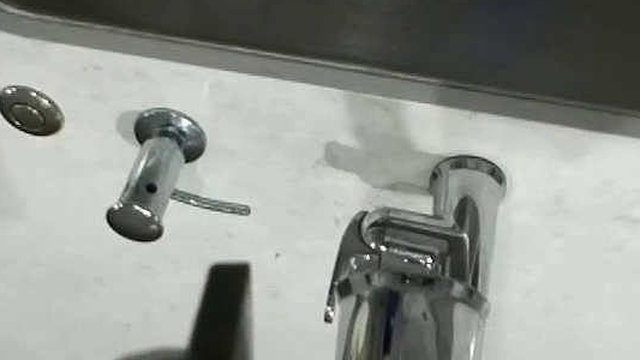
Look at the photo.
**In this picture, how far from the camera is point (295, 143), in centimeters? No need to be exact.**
61 cm

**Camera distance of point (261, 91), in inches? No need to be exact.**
23 in

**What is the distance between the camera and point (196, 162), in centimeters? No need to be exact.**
64 cm

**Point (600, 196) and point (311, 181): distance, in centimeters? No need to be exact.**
20 cm

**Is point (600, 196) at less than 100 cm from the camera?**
yes

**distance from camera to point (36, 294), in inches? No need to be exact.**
33 in

